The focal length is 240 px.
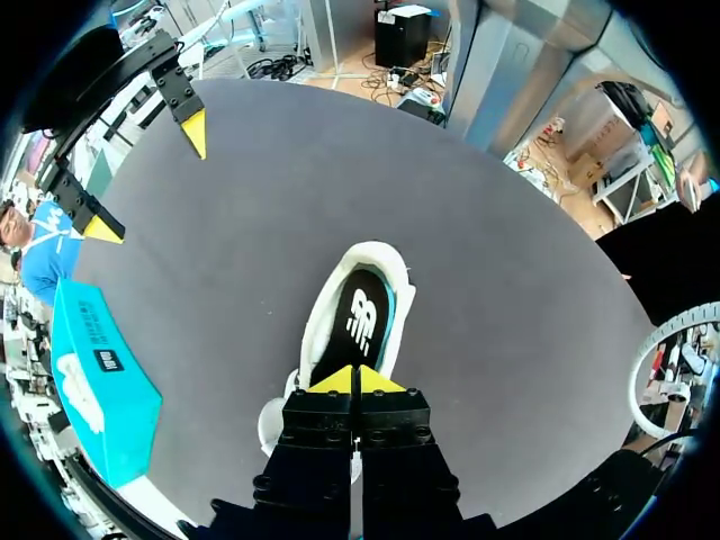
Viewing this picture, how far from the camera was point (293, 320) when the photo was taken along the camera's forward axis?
282mm

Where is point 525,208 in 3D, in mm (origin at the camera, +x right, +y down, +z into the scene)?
(262, -104, 293)

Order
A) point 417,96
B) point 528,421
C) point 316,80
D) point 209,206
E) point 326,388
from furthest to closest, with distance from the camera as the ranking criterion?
1. point 316,80
2. point 417,96
3. point 209,206
4. point 528,421
5. point 326,388

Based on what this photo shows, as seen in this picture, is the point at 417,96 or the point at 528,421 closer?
the point at 528,421

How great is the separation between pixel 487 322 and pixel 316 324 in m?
0.213

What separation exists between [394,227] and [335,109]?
0.828 ft

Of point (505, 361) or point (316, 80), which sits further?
point (316, 80)

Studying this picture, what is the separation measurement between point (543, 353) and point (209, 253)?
51.4 centimetres

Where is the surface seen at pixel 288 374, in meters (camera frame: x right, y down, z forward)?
(-0.086, 0.122, 0.269)

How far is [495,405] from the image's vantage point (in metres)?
0.244

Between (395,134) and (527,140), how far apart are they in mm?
533

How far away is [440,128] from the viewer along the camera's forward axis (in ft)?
1.071

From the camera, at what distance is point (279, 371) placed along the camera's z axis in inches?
10.63

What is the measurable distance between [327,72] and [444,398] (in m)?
2.138

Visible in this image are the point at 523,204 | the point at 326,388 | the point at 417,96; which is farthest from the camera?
the point at 417,96

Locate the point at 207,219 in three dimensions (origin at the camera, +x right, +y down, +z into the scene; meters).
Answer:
(-0.240, -0.089, 0.319)

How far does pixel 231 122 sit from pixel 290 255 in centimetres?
34.5

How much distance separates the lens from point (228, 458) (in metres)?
0.244

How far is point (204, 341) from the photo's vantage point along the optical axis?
282mm

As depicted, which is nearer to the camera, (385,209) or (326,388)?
(326,388)

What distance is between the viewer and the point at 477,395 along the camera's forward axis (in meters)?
0.249

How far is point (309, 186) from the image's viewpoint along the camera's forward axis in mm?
316

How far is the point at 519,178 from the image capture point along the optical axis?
0.995 feet
